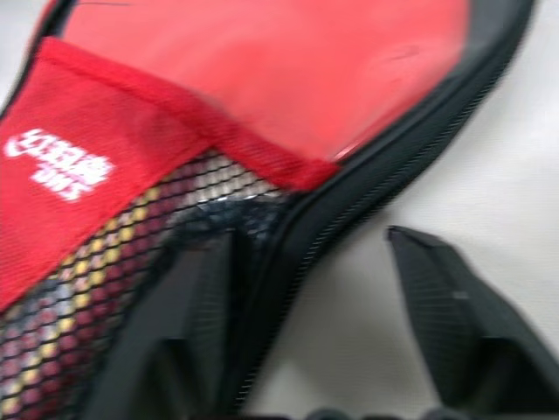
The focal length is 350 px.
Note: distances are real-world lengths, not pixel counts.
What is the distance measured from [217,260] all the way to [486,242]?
0.276 ft

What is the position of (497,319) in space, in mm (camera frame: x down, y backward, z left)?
(21, -65, -43)

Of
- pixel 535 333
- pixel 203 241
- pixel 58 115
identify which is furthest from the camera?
pixel 58 115

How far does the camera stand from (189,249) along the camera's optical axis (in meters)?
0.08

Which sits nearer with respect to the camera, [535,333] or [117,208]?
[535,333]

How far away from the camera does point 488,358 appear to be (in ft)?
0.21

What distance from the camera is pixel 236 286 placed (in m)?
0.09

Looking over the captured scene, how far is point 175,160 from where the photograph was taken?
10.7 cm

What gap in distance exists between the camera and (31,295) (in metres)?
0.10

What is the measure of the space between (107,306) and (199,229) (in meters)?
0.03

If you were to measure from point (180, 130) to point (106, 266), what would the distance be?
0.153ft

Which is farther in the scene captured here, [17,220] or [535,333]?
[17,220]

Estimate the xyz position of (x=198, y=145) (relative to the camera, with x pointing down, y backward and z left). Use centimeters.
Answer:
(-2.0, -10.8, 2.4)

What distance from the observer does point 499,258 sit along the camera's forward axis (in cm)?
10.5

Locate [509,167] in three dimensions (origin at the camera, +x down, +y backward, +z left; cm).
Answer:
(-1.4, -11.4, -7.9)

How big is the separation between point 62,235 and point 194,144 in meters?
0.05

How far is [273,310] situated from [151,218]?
0.04m

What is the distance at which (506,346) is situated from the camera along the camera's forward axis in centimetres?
6.3

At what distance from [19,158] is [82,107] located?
28 millimetres

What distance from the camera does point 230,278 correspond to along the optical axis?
90 mm

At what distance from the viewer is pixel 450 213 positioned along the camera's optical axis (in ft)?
0.36

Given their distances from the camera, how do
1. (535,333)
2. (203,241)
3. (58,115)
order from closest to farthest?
(535,333)
(203,241)
(58,115)
